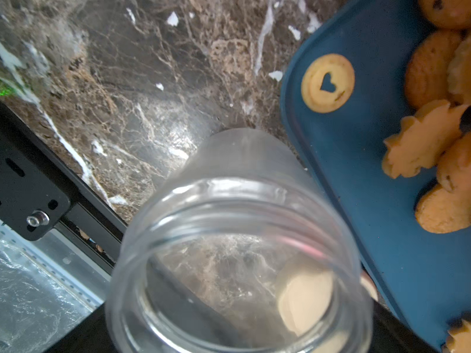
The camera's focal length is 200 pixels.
Gripper needs to go left or right to reach the blue tray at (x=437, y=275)? Answer: right
how far do I still have to push forward to be even with the blue tray
[m] Just the number. Answer: 0.052
